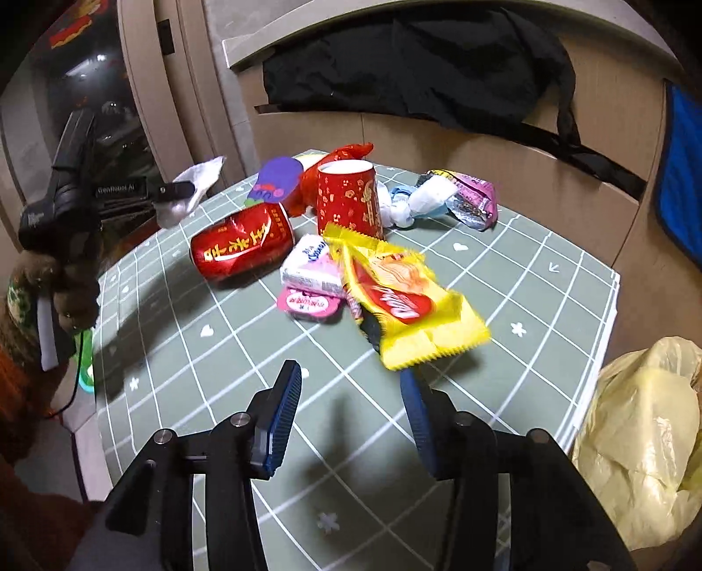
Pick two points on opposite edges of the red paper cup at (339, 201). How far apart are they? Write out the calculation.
True size: about 5.8 cm
Opposite edges: (315, 205), (377, 197)
Size in the image = sqrt((377 - 315)^2 + (205 - 197)^2) = 63 px
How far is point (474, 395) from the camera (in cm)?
16.0
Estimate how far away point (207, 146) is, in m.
0.681
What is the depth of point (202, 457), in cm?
6.3
